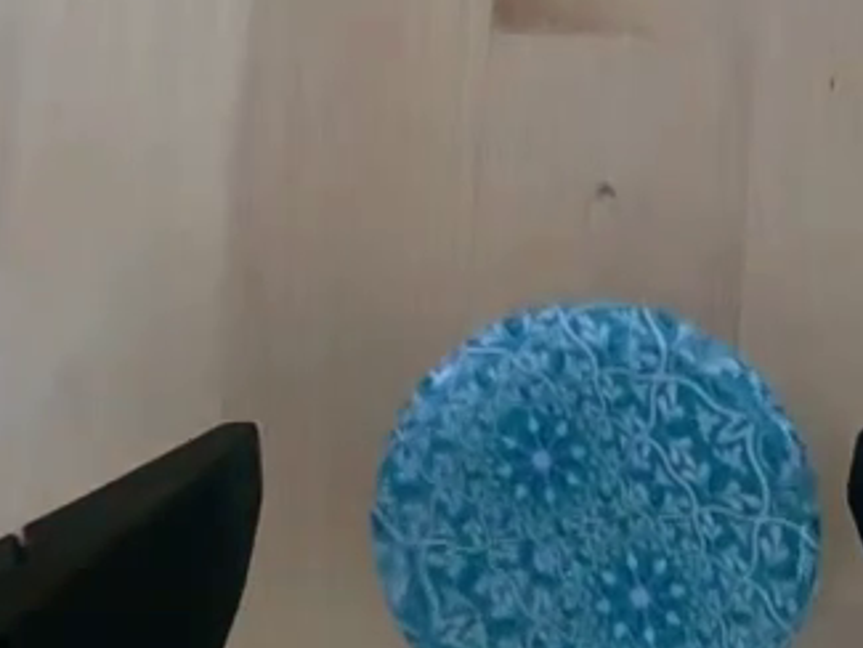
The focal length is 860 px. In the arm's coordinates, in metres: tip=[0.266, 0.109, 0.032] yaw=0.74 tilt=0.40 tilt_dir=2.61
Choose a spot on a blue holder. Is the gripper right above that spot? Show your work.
Blue holder: pixel (596, 527)
Going straight down, the gripper lands at: (568, 459)
Error right in the image: about 0.004 m
Error up in the image: about -0.009 m
Image right, in the arm's axes = (cos(yaw), sin(yaw)) = (cos(0.74), sin(0.74)) = (0.738, 0.674)
Image up, in the arm's axes = (-sin(yaw), cos(yaw)) = (-0.674, 0.738)
Move = error right * image right + error up * image up = 0.004 * (0.738, 0.674) + (-0.009) * (-0.674, 0.738) = (0.009, -0.004) m
Goal = tip + move = (0.266, 0.109) + (0.009, -0.004) = (0.275, 0.105) m
Length of the move = sqrt(0.009^2 + (-0.004)^2) = 0.010 m
Lined up (within 0.02 m)? 0.010 < 0.02, so yes
